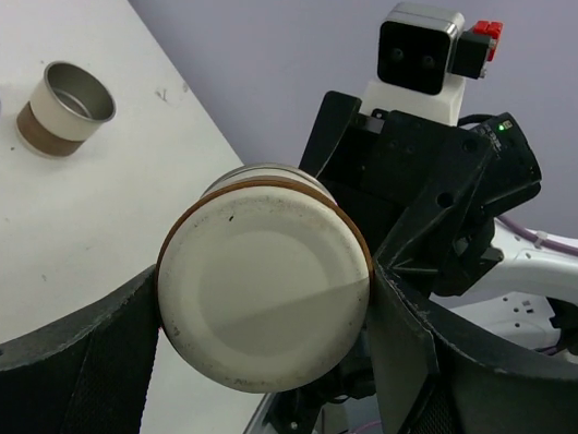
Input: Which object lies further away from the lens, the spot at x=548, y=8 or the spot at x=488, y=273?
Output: spot at x=548, y=8
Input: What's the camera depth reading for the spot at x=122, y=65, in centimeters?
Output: 67.0
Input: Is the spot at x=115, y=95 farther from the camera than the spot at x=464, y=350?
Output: yes
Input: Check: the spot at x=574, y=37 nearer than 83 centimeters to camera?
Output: yes
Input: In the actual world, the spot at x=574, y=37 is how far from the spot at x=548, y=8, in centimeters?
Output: 5.8
